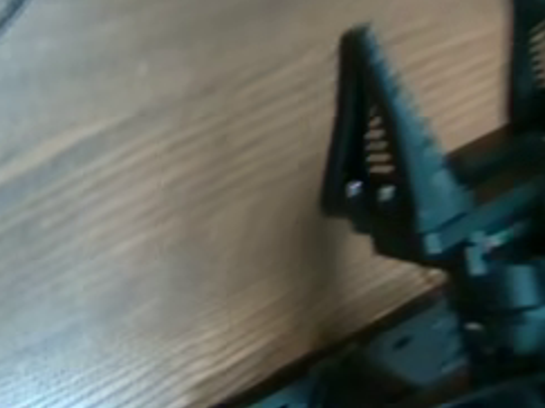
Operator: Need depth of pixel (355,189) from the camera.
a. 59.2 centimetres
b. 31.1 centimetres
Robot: b
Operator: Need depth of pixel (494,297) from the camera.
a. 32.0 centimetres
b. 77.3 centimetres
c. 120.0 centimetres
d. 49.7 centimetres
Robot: a
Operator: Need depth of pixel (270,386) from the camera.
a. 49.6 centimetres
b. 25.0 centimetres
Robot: a
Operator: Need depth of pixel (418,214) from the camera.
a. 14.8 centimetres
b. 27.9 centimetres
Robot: b
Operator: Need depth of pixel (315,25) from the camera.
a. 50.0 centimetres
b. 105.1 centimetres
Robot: a
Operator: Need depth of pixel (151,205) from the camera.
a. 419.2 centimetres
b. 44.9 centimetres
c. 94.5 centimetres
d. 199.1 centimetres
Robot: b
